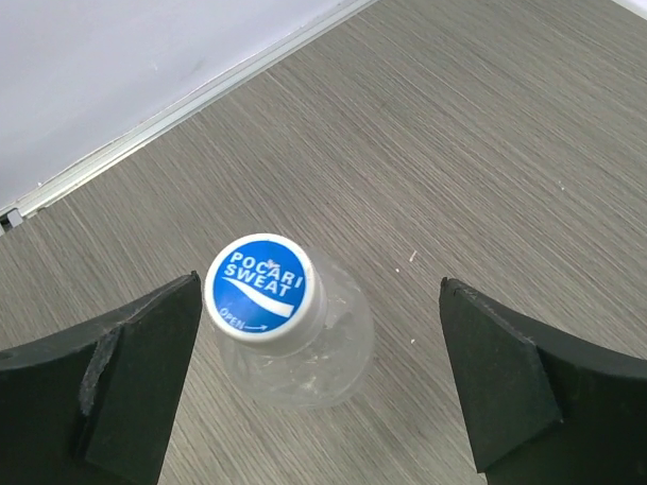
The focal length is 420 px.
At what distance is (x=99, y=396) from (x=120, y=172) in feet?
1.109

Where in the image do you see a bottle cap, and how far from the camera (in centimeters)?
[262, 287], 10.3 centimeters

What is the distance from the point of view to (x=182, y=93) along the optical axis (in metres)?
0.432

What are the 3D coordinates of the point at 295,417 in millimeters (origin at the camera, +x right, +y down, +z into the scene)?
(-19, 121, 288)

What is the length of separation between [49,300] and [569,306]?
1.331 ft

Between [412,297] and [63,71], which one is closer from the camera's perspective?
[412,297]

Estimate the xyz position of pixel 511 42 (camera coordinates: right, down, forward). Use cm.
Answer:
(19.2, -20.4, 41.8)

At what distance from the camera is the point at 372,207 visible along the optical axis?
1.150 feet

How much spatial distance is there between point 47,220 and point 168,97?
174 mm

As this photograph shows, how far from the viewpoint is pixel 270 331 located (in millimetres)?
99

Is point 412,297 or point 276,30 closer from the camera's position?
point 412,297

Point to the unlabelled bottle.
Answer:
(323, 358)

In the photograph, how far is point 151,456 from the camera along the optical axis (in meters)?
0.112

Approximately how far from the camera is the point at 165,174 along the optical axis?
374 mm

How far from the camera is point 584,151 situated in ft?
1.190

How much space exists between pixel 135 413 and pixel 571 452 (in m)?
0.094

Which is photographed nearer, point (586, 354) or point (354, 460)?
point (586, 354)

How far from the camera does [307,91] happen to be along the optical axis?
1.328ft

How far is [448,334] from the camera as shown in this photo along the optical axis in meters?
0.138
